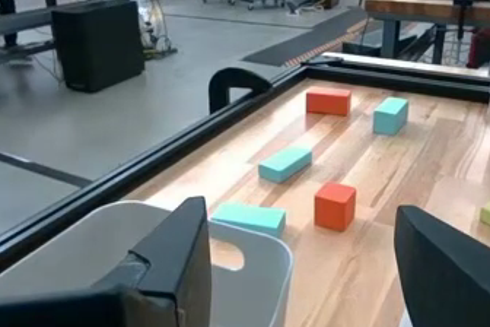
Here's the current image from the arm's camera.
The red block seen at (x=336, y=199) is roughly 3.3 centimeters across.
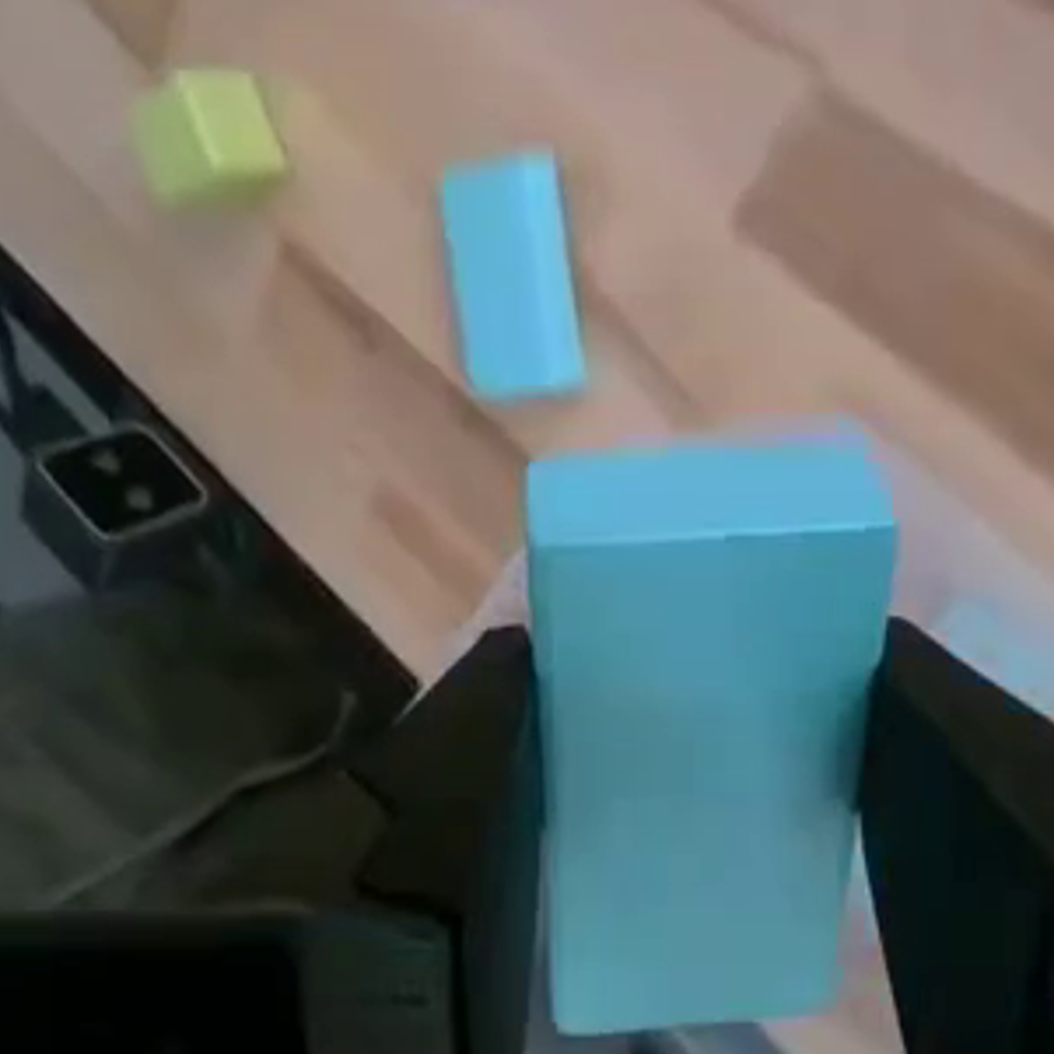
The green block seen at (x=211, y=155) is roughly 4.1 centimeters across.
